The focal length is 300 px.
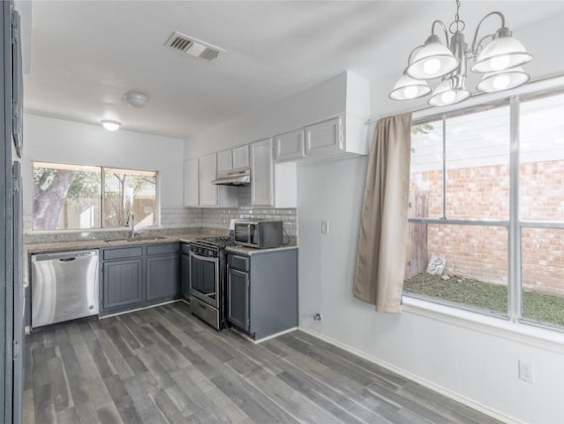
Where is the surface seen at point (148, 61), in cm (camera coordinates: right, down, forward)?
(-107, -121, 246)

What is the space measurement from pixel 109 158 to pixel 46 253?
1605 mm

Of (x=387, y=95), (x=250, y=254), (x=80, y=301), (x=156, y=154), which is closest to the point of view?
(x=387, y=95)

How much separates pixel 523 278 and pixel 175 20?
111 inches

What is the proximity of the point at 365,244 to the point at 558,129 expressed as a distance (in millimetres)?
1528

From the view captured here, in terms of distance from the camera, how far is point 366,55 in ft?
7.55

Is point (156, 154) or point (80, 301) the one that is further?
point (156, 154)

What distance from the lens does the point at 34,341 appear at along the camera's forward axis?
321 cm

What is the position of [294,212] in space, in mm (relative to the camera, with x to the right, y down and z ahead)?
(152, 11, 3475)

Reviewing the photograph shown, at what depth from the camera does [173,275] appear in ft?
14.4

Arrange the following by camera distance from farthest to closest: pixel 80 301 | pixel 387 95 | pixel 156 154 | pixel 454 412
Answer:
pixel 156 154 → pixel 80 301 → pixel 387 95 → pixel 454 412

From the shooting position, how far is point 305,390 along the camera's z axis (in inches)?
89.8

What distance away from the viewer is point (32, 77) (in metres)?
2.80

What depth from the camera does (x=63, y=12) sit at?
188 centimetres

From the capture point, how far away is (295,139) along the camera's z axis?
3.08 m

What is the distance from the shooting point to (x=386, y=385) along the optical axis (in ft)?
7.59

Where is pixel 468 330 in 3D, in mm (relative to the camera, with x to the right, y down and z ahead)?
(1323, 837, 2093)

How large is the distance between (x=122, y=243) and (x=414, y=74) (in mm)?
3889

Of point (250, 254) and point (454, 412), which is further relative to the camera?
point (250, 254)

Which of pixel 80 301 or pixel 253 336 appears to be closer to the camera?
pixel 253 336

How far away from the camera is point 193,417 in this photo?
2026 millimetres

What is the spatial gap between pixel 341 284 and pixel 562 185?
6.12 ft

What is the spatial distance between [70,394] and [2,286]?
2140 millimetres
